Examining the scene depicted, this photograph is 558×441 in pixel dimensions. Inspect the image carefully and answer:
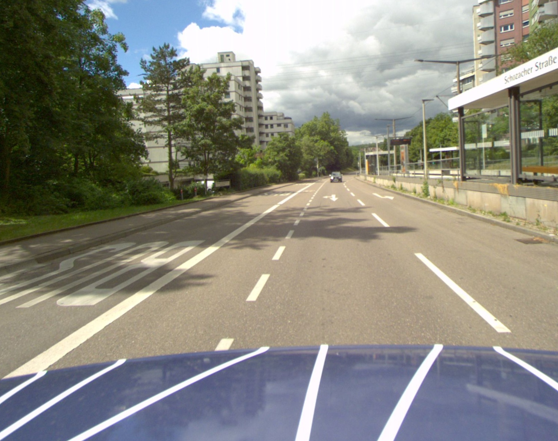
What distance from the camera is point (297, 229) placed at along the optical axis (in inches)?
395

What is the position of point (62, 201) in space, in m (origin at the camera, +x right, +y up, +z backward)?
(-10.45, 1.11, -18.35)

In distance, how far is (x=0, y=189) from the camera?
51.7 feet

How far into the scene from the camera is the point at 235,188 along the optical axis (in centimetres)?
2902

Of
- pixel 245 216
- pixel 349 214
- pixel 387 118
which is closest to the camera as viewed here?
pixel 349 214

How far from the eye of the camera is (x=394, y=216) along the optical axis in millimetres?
11417

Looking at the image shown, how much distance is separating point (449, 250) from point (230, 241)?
5.20 metres

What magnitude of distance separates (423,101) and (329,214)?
8.19 meters

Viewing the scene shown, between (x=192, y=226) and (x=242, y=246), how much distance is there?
419cm

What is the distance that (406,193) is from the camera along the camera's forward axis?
19153mm

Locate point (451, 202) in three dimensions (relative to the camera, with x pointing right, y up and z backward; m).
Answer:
(6.84, 0.67, -12.50)

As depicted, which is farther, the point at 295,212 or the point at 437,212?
the point at 295,212

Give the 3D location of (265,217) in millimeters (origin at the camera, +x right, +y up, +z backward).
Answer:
(-421, 142, -13047)

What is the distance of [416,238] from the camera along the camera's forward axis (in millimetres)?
7833

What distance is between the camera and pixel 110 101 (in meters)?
22.6

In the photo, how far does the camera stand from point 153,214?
50.1 ft

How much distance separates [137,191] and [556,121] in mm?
36903

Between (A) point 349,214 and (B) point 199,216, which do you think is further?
(B) point 199,216

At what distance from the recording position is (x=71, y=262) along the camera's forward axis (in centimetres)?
787

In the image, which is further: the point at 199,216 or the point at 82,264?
the point at 199,216

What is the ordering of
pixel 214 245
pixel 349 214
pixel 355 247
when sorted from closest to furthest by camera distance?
pixel 355 247 → pixel 214 245 → pixel 349 214

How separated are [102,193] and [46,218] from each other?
427 cm

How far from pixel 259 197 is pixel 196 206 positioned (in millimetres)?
6748
